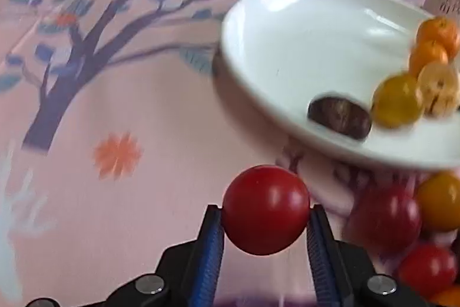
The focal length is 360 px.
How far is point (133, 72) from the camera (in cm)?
26.9
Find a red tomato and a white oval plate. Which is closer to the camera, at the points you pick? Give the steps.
Red tomato: at (267, 209), depth ≈ 10.8 cm
White oval plate: at (317, 33), depth ≈ 33.7 cm
Compare the depths: 10.8 < 33.7
Closer to the camera: red tomato
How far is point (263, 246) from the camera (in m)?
0.111
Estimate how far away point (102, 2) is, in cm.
34.6
